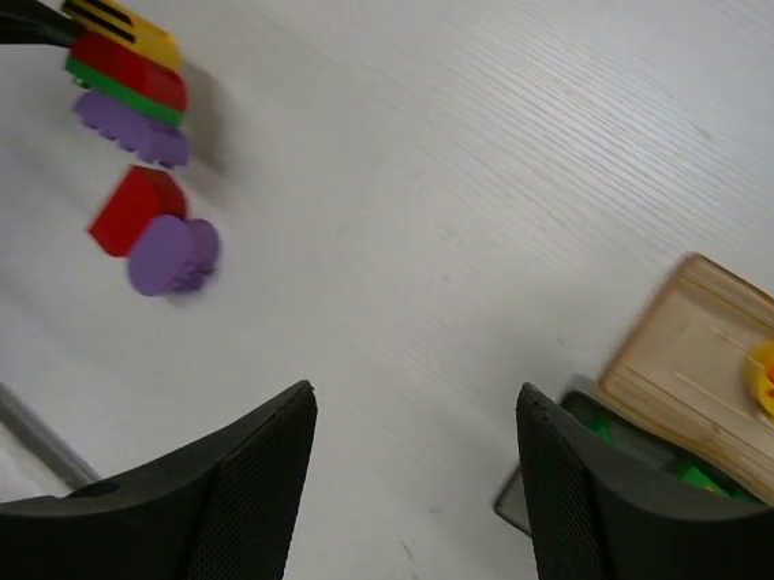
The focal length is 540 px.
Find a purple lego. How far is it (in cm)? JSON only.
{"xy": [159, 142], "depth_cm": 30.8}
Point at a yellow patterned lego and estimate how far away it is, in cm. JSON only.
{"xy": [119, 23], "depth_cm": 29.9}
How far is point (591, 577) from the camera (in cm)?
8.0
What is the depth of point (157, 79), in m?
0.305
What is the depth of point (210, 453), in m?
0.094
